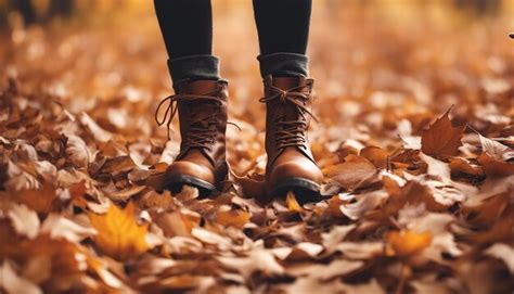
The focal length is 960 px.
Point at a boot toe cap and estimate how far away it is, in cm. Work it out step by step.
Location: (296, 171)
Opposite edges: (271, 173), (320, 170)
Size in pixels = sqrt((320 - 271)**2 + (173 - 170)**2) = 49 px
Physical size ~ 9.7 cm
Distance = focal length * physical size / size in pixels = 960 * 9.7 / 49 = 190.0 cm
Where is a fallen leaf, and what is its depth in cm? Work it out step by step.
Location: (119, 232)
Opposite edges: (89, 213), (143, 252)
Size in pixels = sqrt((143 - 89)**2 + (252 - 213)**2) = 67 px
Physical size ~ 11.5 cm
Distance = focal length * physical size / size in pixels = 960 * 11.5 / 67 = 164.8 cm
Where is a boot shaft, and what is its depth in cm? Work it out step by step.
Location: (285, 111)
Opposite edges: (272, 161), (291, 77)
Size in pixels = sqrt((291 - 272)**2 + (161 - 77)**2) = 86 px
Physical size ~ 17.7 cm
Distance = focal length * physical size / size in pixels = 960 * 17.7 / 86 = 197.6 cm
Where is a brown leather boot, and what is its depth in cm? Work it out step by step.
Location: (290, 138)
Opposite edges: (285, 77), (297, 195)
Size in pixels = sqrt((297 - 285)**2 + (195 - 77)**2) = 119 px
Physical size ~ 24.5 cm
Distance = focal length * physical size / size in pixels = 960 * 24.5 / 119 = 197.6 cm
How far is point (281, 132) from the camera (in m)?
1.992
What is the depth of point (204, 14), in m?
2.023
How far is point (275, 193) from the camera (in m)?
1.915
